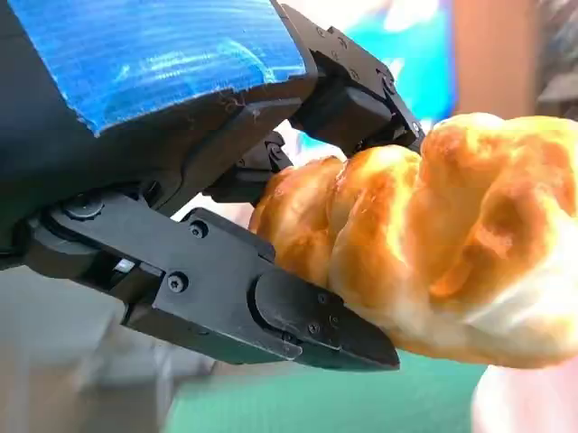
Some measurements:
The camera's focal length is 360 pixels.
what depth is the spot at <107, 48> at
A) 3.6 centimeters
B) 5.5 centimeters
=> B) 5.5 centimeters
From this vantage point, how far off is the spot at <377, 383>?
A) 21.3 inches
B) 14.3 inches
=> B) 14.3 inches
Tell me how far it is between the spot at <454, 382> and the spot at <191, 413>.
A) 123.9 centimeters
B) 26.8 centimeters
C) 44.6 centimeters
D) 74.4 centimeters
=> B) 26.8 centimeters
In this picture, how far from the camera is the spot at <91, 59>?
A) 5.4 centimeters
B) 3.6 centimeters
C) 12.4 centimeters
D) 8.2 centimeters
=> A) 5.4 centimeters
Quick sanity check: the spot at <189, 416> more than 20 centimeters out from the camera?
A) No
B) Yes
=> B) Yes
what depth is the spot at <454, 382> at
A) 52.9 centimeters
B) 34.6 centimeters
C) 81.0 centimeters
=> B) 34.6 centimeters
